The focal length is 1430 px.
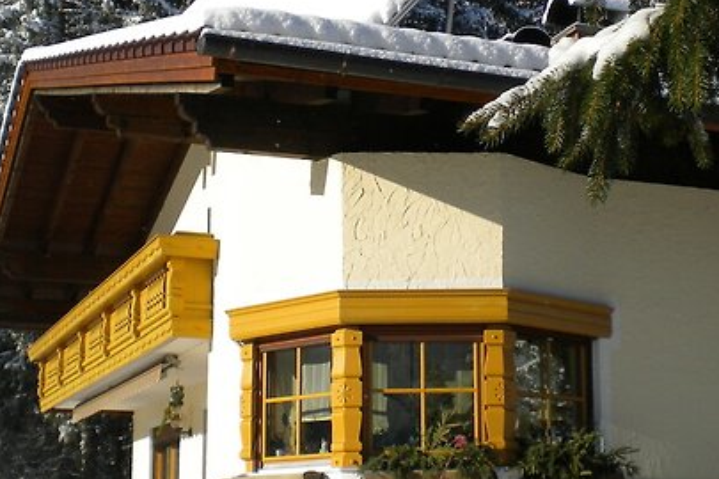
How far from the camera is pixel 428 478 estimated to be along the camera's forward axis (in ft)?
35.1

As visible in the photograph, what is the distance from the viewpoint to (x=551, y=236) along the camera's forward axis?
11.5 metres

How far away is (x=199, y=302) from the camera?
13143 mm

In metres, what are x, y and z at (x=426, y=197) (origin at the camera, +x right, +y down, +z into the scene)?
(0.53, -0.33, 11.25)

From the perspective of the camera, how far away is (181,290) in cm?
1309

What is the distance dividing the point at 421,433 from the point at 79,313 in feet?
23.0

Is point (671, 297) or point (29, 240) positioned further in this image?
point (29, 240)

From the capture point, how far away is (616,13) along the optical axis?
39.7 feet

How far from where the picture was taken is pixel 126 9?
2958cm

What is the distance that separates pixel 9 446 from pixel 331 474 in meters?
21.8

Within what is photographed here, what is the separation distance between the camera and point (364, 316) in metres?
11.1

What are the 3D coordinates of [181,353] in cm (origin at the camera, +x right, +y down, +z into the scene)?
(-175, 113, 1420)

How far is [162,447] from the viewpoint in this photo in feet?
60.1

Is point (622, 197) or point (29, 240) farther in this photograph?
point (29, 240)

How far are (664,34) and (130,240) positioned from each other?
14.4m

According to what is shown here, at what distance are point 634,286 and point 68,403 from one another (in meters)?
9.80

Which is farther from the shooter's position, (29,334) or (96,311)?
(29,334)

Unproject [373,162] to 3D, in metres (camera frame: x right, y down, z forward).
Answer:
(0.11, -0.61, 11.34)

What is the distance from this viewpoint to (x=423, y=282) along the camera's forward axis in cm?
1113

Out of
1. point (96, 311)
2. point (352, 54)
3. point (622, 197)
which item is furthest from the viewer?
point (96, 311)

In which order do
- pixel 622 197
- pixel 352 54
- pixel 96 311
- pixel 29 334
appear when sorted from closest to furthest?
pixel 352 54 < pixel 622 197 < pixel 96 311 < pixel 29 334

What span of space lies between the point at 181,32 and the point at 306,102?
1220mm

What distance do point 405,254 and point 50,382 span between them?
973 cm
